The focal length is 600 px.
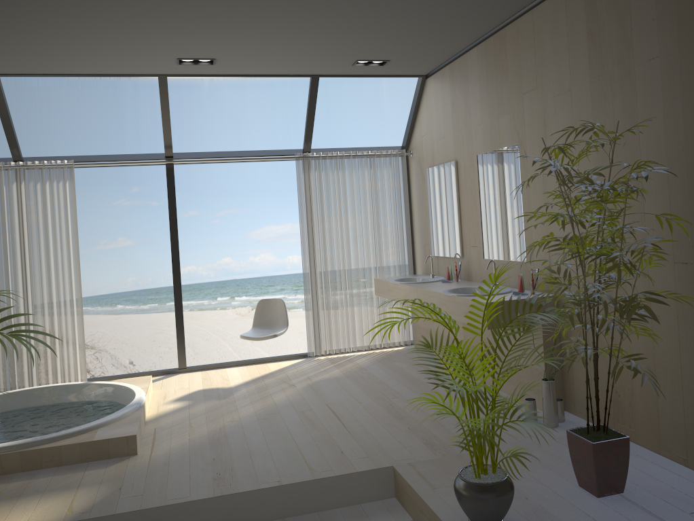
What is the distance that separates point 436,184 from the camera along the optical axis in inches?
226

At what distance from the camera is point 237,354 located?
641 inches

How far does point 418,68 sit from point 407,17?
1.45 metres

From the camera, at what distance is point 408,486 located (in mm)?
3135

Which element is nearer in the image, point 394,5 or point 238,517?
point 238,517

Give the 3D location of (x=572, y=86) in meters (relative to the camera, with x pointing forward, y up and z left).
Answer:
(3.67, 1.08, -1.40)

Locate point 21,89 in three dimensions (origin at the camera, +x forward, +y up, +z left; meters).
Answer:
(14.00, 4.05, 7.70)

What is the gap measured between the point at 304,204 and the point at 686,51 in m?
3.87

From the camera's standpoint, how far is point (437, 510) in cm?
282

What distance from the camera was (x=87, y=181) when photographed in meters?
14.9

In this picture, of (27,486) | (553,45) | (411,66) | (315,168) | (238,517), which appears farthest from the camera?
(315,168)

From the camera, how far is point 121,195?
1524cm

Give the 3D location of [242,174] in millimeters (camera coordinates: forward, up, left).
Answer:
(16091, 2307, 2828)

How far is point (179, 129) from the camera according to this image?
15.7 meters

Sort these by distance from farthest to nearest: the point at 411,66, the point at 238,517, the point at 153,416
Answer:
the point at 411,66 > the point at 153,416 > the point at 238,517

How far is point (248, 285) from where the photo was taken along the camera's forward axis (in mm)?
16257

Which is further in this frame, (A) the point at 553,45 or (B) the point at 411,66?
(B) the point at 411,66

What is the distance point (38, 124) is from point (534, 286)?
45.2 feet

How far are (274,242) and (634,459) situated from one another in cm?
1360

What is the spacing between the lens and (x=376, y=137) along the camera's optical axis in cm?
1626

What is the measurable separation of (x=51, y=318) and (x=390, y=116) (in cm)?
1220

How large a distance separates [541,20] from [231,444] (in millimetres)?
3413

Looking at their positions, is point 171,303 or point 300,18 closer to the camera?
point 300,18
